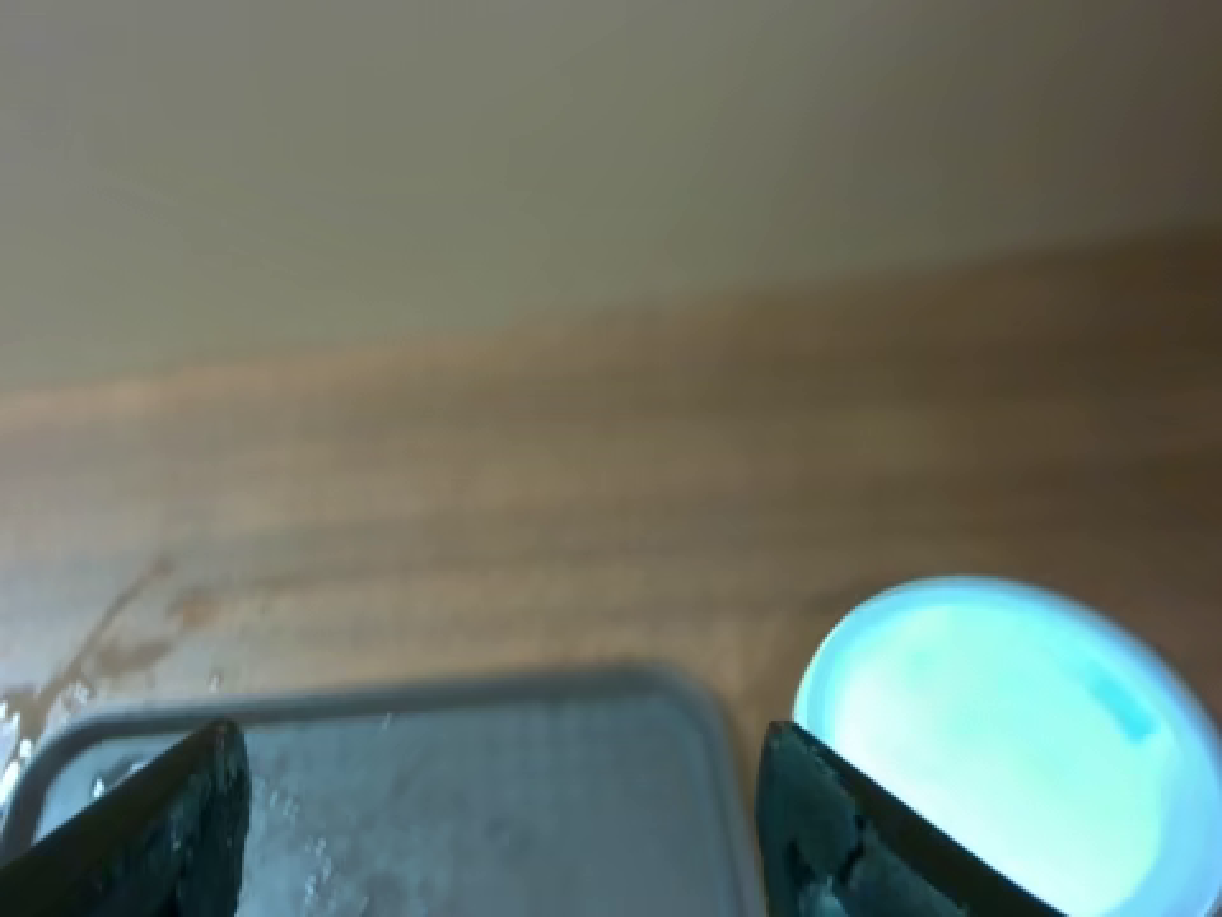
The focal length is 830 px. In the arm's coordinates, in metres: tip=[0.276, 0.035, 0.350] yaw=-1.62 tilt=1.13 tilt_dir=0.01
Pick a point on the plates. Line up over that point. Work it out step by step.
Plates: at (1019, 727)
Spot straight below the gripper: below the picture
Offset right in the picture ≈ 0.225 m
Offset up in the picture ≈ 0.131 m
Picture right, in the arm's axes = (cos(yaw), sin(yaw)) = (cos(-1.62), sin(-1.62)) = (-0.049, -0.999)
Picture up, in the arm's axes = (-sin(yaw), cos(yaw)) = (0.999, -0.049)
Move = offset right × picture right + offset up × picture up = 0.225 × (-0.049, -0.999) + 0.131 × (0.999, -0.049) = (0.120, -0.231) m
Target = tip + move = (0.276, 0.035) + (0.120, -0.231) = (0.396, -0.196) m
Length of the move = √(0.120² + (-0.231)²) = 0.260 m
Lined up before the move (within 0.02 m)? 0.260 ≥ 0.02, so no
